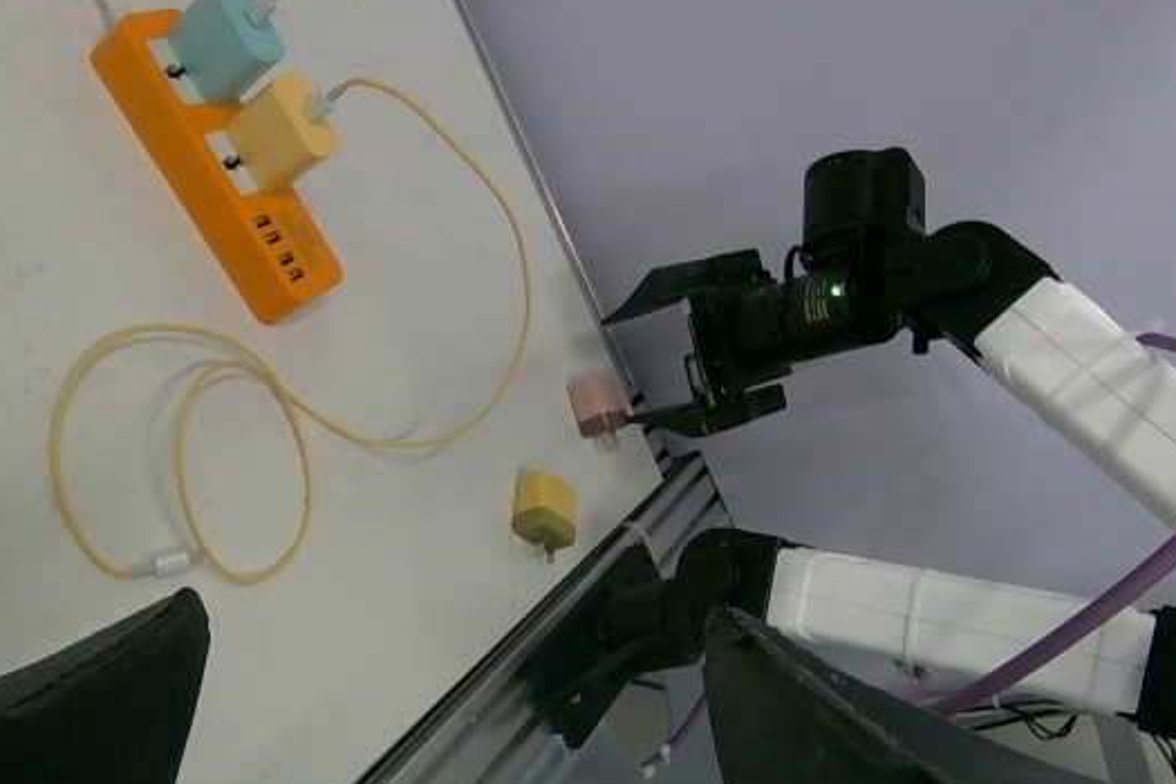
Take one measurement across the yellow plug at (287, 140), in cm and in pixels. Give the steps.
Actual size ≈ 4.2 cm
Edges: (255, 100), (311, 170)
Size in the image = √((311 − 255)² + (170 − 100)²) = 90 px
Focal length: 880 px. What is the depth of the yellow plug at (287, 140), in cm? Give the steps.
Distance from the camera = focal length × actual size ÷ size in the image = 880 × 4.2 ÷ 90 = 41.1 cm
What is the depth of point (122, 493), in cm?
39.0
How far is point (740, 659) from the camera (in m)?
0.127
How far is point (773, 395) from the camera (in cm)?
67.4
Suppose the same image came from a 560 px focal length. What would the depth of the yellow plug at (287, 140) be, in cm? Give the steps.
Distance from the camera = focal length × actual size ÷ size in the image = 560 × 4.2 ÷ 90 = 26.1 cm
